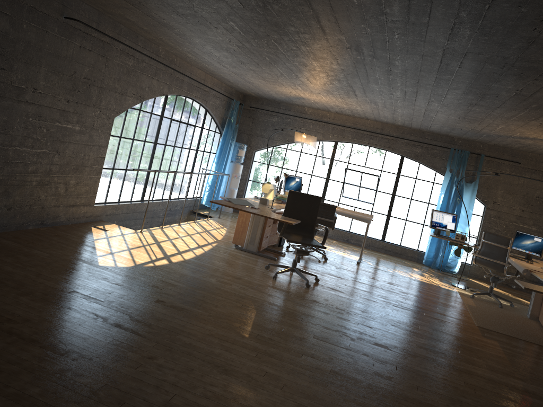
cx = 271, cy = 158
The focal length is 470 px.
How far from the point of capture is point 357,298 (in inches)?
212

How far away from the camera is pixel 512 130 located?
6.73 metres

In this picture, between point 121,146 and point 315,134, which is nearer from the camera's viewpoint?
point 315,134

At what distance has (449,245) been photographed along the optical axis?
8645 mm

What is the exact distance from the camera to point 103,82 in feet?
18.6

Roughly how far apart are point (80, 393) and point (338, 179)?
21.2 meters

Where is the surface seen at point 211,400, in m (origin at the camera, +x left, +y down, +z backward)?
(0.33, 1.32, -2.56)

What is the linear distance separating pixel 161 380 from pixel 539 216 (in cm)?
808

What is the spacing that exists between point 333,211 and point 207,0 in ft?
13.6

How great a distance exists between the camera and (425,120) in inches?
302

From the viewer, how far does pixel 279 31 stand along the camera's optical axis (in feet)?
14.3

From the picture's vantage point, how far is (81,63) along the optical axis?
17.2 feet

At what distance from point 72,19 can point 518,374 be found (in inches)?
213

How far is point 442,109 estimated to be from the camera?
636cm

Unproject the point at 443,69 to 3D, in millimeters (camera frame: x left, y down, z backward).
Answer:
(-1584, -821, -4322)

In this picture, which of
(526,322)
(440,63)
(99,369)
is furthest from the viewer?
(526,322)

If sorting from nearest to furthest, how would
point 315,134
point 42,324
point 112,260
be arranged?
point 42,324, point 112,260, point 315,134

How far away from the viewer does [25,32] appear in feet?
14.5

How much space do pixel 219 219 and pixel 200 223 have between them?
0.96m

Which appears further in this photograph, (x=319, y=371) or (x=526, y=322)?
(x=526, y=322)

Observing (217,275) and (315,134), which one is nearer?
(217,275)

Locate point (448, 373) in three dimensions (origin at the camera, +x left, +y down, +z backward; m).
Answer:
(-1.42, 1.73, -3.74)

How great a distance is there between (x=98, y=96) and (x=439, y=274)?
636cm
